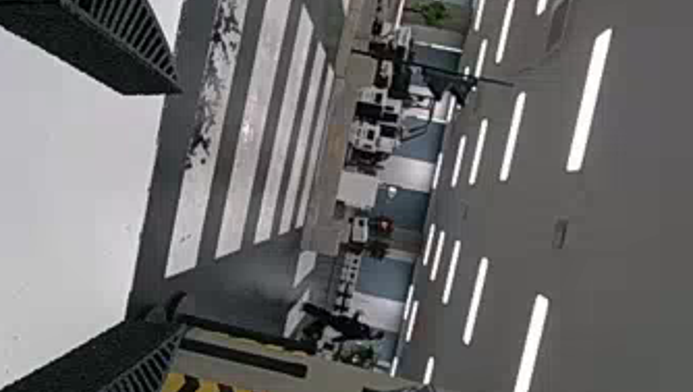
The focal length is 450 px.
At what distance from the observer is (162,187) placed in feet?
7.433

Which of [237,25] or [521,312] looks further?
[521,312]

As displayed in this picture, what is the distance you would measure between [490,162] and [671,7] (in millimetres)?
4360

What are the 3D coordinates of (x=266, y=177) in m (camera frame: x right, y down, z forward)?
(-0.730, -0.169, 4.120)

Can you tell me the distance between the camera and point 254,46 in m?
3.116

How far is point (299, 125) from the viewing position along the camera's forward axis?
495.7 centimetres

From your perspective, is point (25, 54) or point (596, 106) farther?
point (596, 106)

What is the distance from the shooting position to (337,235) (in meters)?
6.935

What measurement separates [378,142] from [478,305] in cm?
458.3

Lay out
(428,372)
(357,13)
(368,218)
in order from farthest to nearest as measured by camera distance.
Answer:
(368,218) → (428,372) → (357,13)

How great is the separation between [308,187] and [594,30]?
383.4cm

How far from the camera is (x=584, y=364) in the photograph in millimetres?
3108

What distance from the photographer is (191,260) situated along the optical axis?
2818 millimetres

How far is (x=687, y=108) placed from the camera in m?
2.626

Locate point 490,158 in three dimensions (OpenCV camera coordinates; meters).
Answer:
(2.372, -0.613, 7.449)

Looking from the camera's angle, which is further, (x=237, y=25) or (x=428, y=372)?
(x=428, y=372)

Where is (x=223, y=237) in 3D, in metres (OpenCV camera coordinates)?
(-0.910, 0.307, 3.308)

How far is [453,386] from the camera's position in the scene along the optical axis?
258.94 inches

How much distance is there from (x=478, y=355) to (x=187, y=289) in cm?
415.7

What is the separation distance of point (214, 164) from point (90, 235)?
2.361 m

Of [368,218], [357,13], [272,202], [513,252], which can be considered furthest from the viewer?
[368,218]

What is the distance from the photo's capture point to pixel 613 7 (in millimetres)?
4051

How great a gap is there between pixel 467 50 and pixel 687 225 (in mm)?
11766
